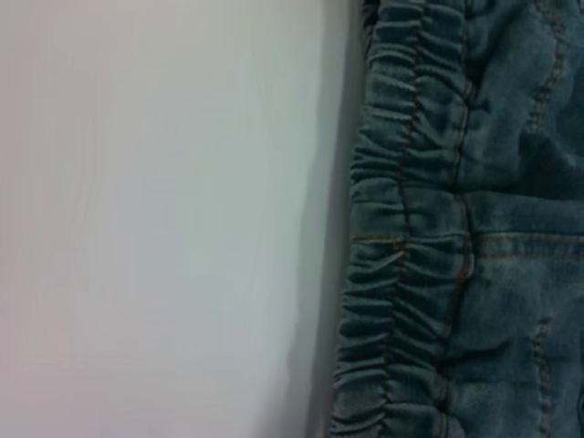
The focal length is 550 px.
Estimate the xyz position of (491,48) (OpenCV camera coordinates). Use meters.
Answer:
(0.083, -0.070, 0.227)

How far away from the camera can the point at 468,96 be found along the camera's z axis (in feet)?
0.719

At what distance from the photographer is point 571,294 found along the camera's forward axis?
22.6 centimetres

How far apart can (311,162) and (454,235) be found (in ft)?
0.193

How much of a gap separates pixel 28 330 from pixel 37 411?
0.022 metres

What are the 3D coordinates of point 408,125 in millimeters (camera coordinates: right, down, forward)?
(47, -37, 213)

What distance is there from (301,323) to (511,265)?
8.2 cm

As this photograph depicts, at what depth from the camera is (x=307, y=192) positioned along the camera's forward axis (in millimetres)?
198

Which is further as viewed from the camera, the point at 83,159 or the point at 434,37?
the point at 434,37

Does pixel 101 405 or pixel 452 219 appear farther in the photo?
pixel 452 219

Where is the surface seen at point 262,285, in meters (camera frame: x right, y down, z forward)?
(-0.008, 0.021, 0.186)

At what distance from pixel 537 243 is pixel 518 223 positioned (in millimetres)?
11

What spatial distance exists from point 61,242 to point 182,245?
35mm

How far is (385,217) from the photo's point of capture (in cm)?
20.0

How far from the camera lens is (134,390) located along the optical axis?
163 mm

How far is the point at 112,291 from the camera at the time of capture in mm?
162

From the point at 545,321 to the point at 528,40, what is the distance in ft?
0.381

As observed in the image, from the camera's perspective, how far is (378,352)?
0.193 metres

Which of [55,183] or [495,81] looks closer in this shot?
[55,183]

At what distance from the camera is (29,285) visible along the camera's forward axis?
152 mm

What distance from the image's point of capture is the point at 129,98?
17.0cm
